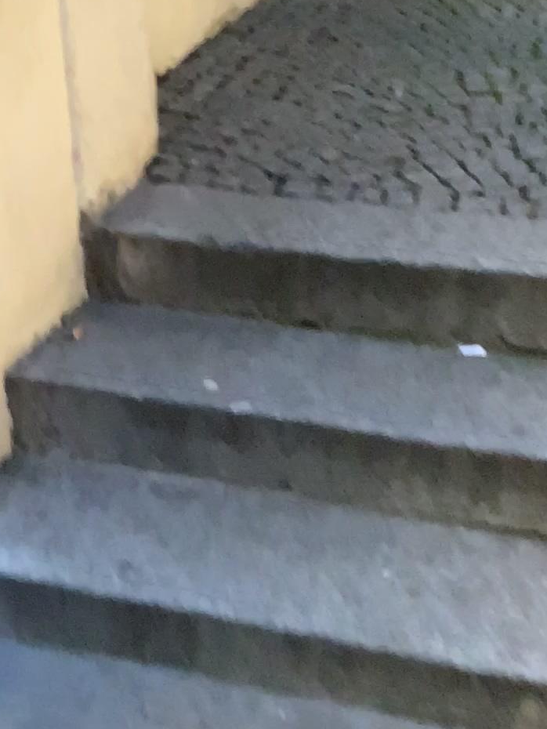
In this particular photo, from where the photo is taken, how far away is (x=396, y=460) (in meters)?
1.91

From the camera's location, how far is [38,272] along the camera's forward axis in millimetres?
2116

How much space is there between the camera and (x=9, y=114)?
1.99m

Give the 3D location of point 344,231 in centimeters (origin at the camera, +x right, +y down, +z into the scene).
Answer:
(12, -23, 216)

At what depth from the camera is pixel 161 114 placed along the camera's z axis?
271 centimetres

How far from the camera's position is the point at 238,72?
291 cm

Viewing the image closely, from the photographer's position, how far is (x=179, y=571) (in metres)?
1.80

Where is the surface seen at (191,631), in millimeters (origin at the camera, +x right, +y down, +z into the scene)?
(-116, 376, 1777)

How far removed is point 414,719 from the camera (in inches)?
66.3

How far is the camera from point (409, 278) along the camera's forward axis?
6.80ft

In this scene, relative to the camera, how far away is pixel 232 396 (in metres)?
1.96

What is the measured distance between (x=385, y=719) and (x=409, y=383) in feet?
1.77

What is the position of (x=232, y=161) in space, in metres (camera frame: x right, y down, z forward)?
(-0.08, -0.40, 2.48)
